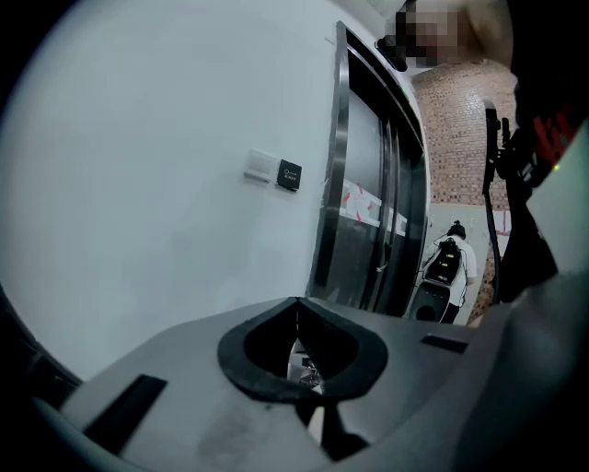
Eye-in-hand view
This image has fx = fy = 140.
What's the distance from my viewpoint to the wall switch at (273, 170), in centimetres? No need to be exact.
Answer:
Somewhere near 42 centimetres.
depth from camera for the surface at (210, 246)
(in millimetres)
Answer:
The camera is 347 millimetres from the surface at (210, 246).
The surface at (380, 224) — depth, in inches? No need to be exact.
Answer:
Its depth is about 48 inches.
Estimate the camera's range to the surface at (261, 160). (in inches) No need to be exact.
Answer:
The camera is 15 inches from the surface at (261, 160).
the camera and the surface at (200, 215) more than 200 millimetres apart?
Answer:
Yep
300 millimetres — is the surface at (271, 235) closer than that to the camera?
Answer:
Nope
